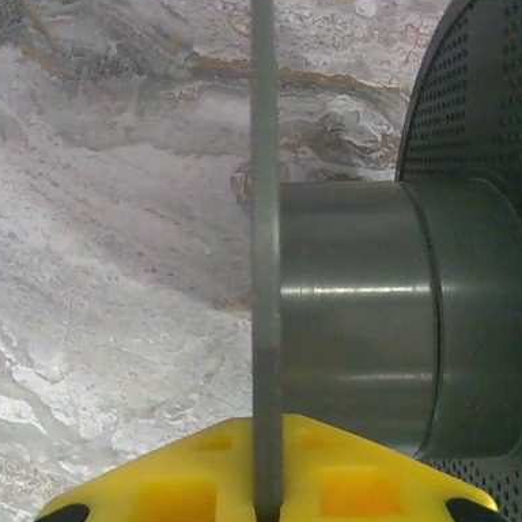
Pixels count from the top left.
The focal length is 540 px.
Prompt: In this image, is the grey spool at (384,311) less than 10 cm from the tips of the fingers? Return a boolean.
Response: True

